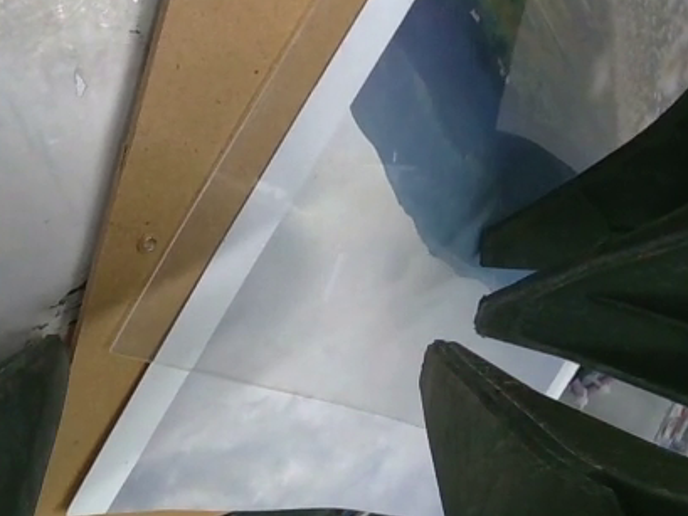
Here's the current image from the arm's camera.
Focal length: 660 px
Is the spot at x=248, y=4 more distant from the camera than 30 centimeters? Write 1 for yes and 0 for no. 0
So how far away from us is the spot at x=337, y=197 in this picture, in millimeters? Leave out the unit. 187
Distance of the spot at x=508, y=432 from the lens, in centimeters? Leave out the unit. 9.7
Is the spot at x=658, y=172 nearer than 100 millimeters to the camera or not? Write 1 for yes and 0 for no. 0
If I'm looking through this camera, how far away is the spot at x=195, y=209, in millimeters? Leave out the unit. 154
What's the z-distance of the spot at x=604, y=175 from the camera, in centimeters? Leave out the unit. 25.2
